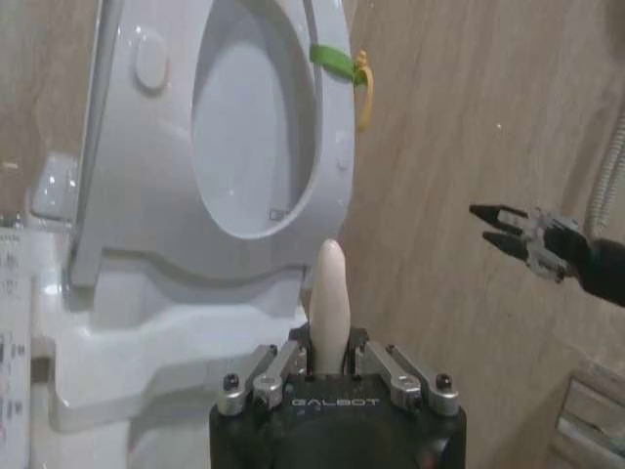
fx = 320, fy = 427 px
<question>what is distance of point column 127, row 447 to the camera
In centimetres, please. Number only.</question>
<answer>35.1</answer>
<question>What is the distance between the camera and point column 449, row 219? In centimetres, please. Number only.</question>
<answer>71.3</answer>
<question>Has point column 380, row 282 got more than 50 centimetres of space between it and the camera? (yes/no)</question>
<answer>yes</answer>
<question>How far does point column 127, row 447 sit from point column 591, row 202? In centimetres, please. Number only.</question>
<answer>74.9</answer>
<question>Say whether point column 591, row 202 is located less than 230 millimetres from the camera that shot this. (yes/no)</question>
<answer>no</answer>
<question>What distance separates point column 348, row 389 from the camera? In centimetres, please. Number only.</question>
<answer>12.7</answer>
